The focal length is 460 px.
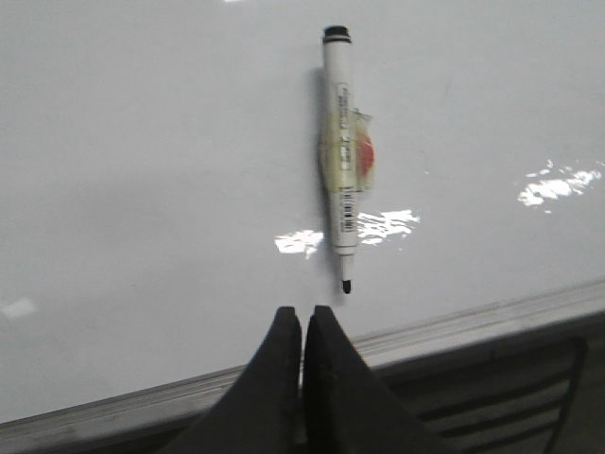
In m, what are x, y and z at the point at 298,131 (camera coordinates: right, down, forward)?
(-0.003, -0.042, 0.255)

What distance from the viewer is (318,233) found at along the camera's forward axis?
0.260 meters

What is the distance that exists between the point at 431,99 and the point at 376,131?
37 millimetres

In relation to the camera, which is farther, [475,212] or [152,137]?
[475,212]

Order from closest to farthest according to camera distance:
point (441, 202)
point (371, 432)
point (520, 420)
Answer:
point (371, 432)
point (441, 202)
point (520, 420)

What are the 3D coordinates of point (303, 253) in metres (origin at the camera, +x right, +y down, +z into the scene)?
(0.000, 0.026, 0.259)

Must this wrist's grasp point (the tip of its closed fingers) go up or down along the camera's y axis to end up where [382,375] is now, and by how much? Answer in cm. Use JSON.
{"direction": "down", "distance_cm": 6.3}

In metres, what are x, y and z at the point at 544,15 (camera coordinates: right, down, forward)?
(0.139, -0.111, 0.271)

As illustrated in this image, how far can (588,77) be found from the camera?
0.283 metres

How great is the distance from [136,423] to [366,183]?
0.174 metres

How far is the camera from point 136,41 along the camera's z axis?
24.0 centimetres

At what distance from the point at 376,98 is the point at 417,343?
0.142 meters

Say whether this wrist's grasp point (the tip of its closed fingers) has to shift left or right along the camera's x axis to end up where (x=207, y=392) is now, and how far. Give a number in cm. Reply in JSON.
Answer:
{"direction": "left", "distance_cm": 5.1}

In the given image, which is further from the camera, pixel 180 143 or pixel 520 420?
pixel 520 420

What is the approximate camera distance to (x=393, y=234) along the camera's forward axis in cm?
26.6

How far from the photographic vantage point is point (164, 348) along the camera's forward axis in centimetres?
25.2

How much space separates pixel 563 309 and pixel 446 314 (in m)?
0.070

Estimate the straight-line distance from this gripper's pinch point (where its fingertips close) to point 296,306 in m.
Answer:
0.146

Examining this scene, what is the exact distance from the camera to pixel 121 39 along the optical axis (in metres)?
0.239

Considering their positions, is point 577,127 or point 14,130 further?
point 577,127

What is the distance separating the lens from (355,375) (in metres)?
0.082

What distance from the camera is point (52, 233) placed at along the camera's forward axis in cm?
24.1

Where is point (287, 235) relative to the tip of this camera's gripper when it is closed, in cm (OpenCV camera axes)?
(-0.8, -1.8, 14.1)

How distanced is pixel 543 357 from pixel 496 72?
0.818ft

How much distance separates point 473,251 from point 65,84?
24.0cm

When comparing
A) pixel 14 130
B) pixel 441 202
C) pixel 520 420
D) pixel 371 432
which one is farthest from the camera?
pixel 520 420

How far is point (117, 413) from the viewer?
246 millimetres
